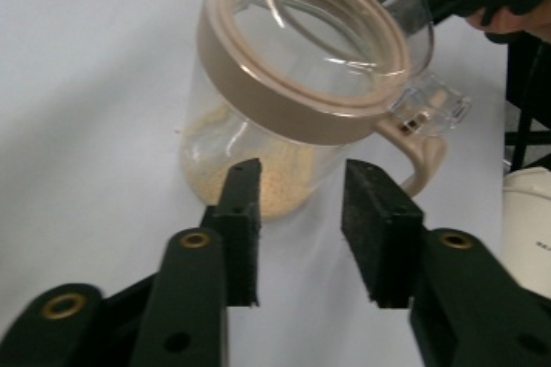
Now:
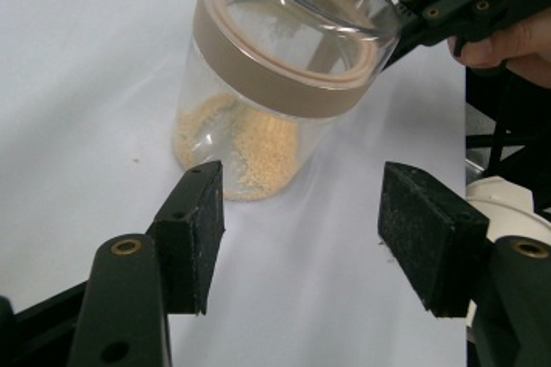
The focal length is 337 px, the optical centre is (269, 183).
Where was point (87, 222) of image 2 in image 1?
[133, 192]
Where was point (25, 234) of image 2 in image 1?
[78, 200]
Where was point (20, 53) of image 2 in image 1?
[73, 34]
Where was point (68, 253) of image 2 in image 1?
[116, 220]
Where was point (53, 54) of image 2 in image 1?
[102, 35]
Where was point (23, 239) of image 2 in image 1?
[77, 204]
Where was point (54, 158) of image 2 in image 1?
[104, 132]
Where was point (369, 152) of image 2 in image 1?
hidden
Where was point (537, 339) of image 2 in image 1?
on the gripper
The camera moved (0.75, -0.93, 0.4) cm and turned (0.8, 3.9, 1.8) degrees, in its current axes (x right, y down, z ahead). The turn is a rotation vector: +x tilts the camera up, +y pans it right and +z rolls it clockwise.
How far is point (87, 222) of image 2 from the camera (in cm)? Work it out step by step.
Match in image 1: (133, 192)
Lens distortion: small
With the camera's turn undone = (133, 192) rotated by (-0.8, -3.9, -1.8) degrees = (106, 202)
Parallax in y = 202 − 222 = -20 px
Pixels from centre = 202 − 183 = 19 px
Depth = (focal length × move down − pixels from centre × move ahead) ÷ parallax = (337 × (-0.93) − 19 × 0.4) ÷ (-20) = (-313.41 − 7.6) ÷ (-20) = -321.01 ÷ (-20) = 16.1 cm
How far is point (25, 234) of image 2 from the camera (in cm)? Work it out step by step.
Match in image 1: (78, 200)
Lens distortion: small
With the camera's turn undone = (78, 200) rotated by (-0.8, -3.9, -1.8) degrees = (47, 212)
Parallax in x = 47 − 25 = 22 px
Pixels from centre = 47 − 269 = -222 px
Depth = (focal length × move right − pixels from centre × move ahead) ÷ parallax = (337 × 0.75 − (-222) × 0.4) ÷ 22 = (252.75 − (-88.8)) ÷ 22 = 341.55 ÷ 22 = 15.5 cm
